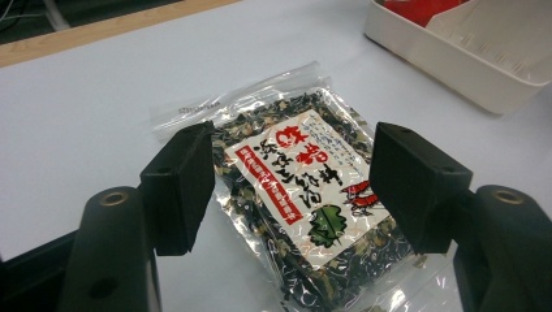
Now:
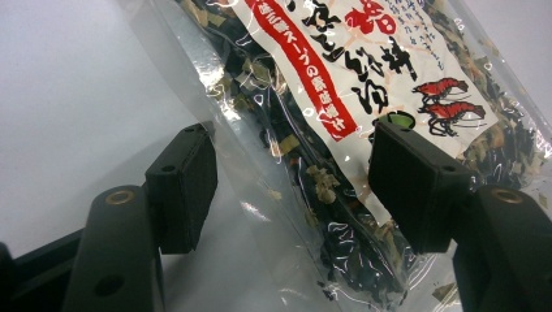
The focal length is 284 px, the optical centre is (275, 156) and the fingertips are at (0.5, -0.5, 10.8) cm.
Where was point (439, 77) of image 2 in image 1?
[359, 181]
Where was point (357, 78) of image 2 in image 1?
[302, 189]
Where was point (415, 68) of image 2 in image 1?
[342, 178]
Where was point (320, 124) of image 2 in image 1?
[281, 217]
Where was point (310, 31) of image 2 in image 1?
[275, 168]
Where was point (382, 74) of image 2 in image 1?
[317, 185]
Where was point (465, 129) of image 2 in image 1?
[380, 210]
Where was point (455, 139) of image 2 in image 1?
[369, 217]
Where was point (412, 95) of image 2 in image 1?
[338, 194]
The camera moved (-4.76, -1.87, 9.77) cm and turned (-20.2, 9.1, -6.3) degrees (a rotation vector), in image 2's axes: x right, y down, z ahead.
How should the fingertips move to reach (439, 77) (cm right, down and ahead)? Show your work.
Match in image 1: (359, 181)
Lens distortion: small
Corrected for the turn = (359, 181) rotated by (20.2, -9.1, 6.3) degrees = (315, 87)
Disparity in x = 315 − 439 = -124 px
Pixels from centre = 315 − 275 = 40 px
Depth = (focal length × move right − pixels from centre × move ahead) / disparity = (284 × (-4.76) − 40 × 9.77) / (-124) = (-1351.84 − 390.8) / (-124) = -1742.64 / (-124) = 14.1 cm
Right of the camera ≈ 8.3 cm
Down from the camera ≈ -4.0 cm
Offset = (right, down, depth) − fingertips = (8.3, -4.0, 14.1) − (0.5, -0.5, 10.8) = (7.8, -3.5, 3.3) cm
Between the fingers? no
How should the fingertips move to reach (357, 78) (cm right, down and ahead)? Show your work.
Match in image 1: (302, 189)
Lens distortion: small
Corrected for the turn = (302, 189) rotated by (20.2, -9.1, 6.3) degrees = (258, 88)
Disparity in x = 258 − 357 = -99 px
Pixels from centre = 258 − 275 = -17 px
Depth = (focal length × move right − pixels from centre × move ahead) / disparity = (284 × (-4.76) − (-17) × 9.77) / (-99) = (-1351.84 − (-166.09)) / (-99) = -1185.75 / (-99) = 12.0 cm
Right of the camera = (x − centre x) × depth / focal length = (357 − 275) × 12.0 / 284 = 3.5 cm
Down from the camera = (y − centre y) × depth / focal length = (78 − 156) × 12.0 / 284 = -3.3 cm
Offset = (right, down, depth) − fingertips = (3.5, -3.3, 12.0) − (0.5, -0.5, 10.8) = (3.0, -2.8, 1.2) cm
Between the fingers? no
